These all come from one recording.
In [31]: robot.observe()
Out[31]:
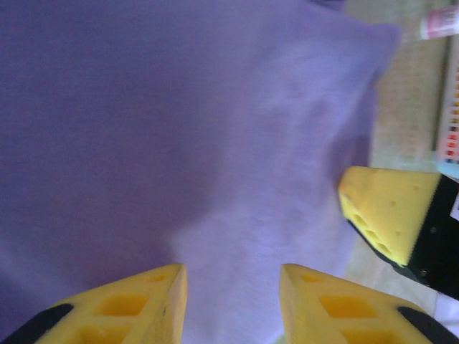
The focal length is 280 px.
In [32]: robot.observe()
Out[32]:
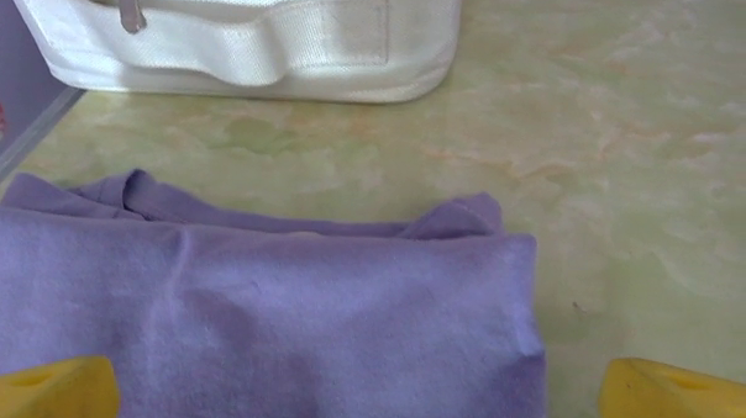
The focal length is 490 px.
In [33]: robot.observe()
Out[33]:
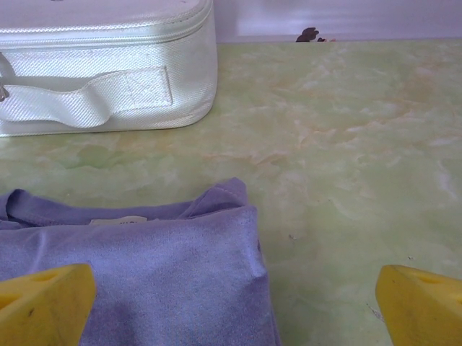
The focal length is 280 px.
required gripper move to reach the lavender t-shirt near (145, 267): left 0.041 m, then down 0.030 m, then forward 0.024 m
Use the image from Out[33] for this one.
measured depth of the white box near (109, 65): 0.203 m
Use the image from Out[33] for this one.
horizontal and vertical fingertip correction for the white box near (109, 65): left 0.092 m, then up 0.041 m
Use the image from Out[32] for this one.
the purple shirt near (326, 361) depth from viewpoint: 0.132 m
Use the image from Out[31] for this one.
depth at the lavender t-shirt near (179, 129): 0.128 m
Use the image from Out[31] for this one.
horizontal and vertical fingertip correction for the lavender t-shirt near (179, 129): left 0.025 m, then up 0.027 m
